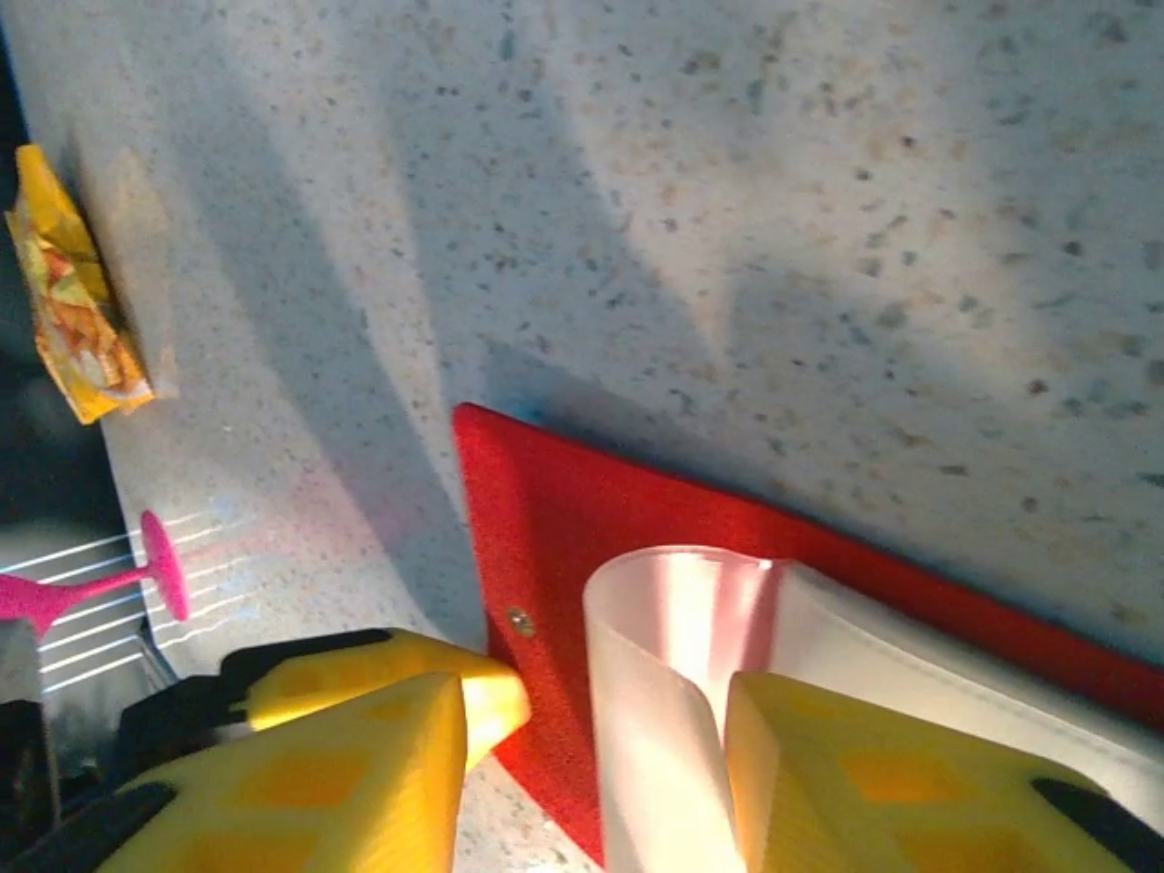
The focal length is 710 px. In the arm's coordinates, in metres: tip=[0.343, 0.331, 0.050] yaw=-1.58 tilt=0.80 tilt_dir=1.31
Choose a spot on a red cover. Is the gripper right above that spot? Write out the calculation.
Red cover: pixel (559, 508)
Spot straight below the gripper: (721, 627)
Gap right in the picture ≈ -0.041 m
Gap up in the picture ≈ 0.009 m
Picture right, in the arm's axes = (cos(yaw), sin(yaw)) = (cos(-1.58), sin(-1.58)) = (-0.009, -1.000)
Picture up, in the arm's axes = (-sin(yaw), cos(yaw)) = (1.000, -0.009)
Move = gap right × picture right + gap up × picture up = -0.041 × (-0.009, -1.000) + 0.009 × (1.000, -0.009) = (0.009, 0.041) m
New position = tip + move = (0.343, 0.331) + (0.009, 0.041) = (0.352, 0.372) m
Length of the move = √(0.009² + 0.041²) = 0.042 m
Lined up (within 0.02 m)? 0.042 ≥ 0.02, so no
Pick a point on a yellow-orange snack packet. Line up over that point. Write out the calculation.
Yellow-orange snack packet: pixel (86, 350)
Spot straight below the gripper: (721, 627)
Gap right in the picture ≈ -0.384 m
Gap up in the picture ≈ 0.009 m
Picture right, in the arm's axes = (cos(yaw), sin(yaw)) = (cos(-1.58), sin(-1.58)) = (-0.009, -1.000)
Picture up, in the arm's axes = (-sin(yaw), cos(yaw)) = (1.000, -0.009)
Move = gap right × picture right + gap up × picture up = -0.384 × (-0.009, -1.000) + 0.009 × (1.000, -0.009) = (0.012, 0.384) m
New position = tip + move = (0.343, 0.331) + (0.012, 0.384) = (0.355, 0.715) m
Length of the move = √(0.012² + 0.384²) = 0.384 m
Lined up before moving (within 0.02 m)? 0.384 ≥ 0.02, so no
